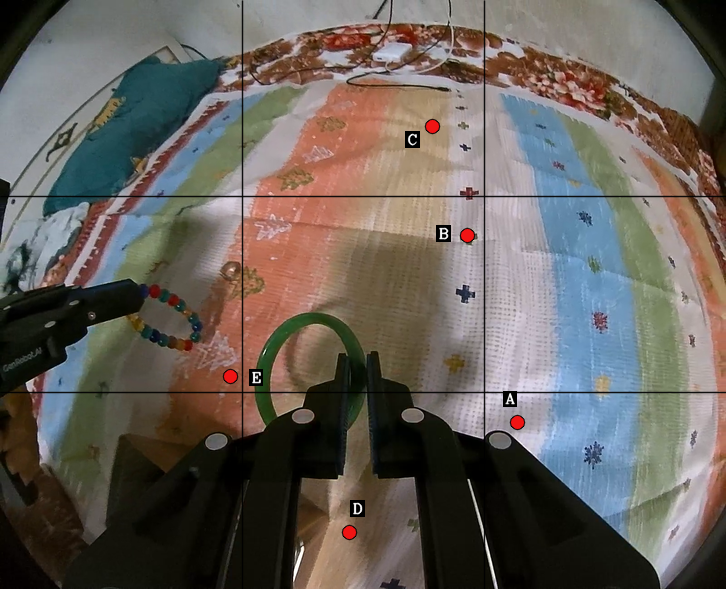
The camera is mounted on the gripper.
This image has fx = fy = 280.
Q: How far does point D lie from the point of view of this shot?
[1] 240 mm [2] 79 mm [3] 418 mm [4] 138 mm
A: 4
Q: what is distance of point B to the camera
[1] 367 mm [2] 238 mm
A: 2
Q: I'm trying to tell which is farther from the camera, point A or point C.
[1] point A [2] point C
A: 2
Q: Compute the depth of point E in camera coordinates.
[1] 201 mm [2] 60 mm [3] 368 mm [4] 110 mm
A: 1
